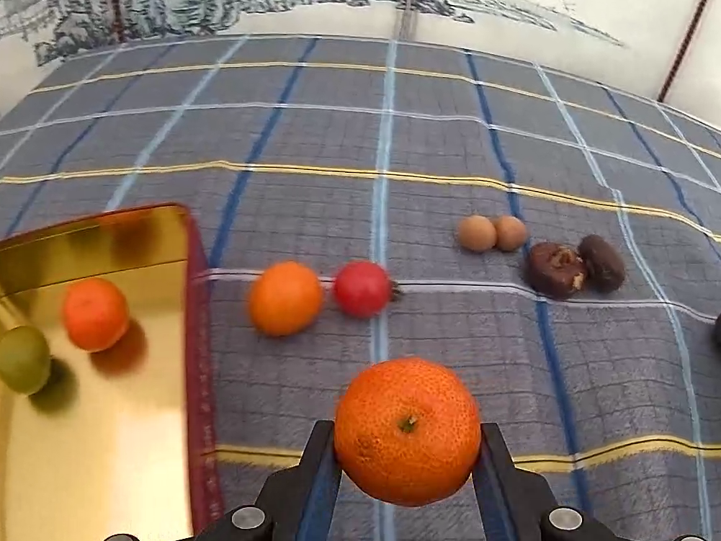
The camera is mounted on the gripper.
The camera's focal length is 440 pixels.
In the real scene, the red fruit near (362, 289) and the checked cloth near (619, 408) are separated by 15.4 centimeters, point to point.
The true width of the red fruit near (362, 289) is 3.3 centimeters.
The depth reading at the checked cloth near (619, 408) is 21.8 centimeters.
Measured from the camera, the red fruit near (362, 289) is 23.3 centimeters away.
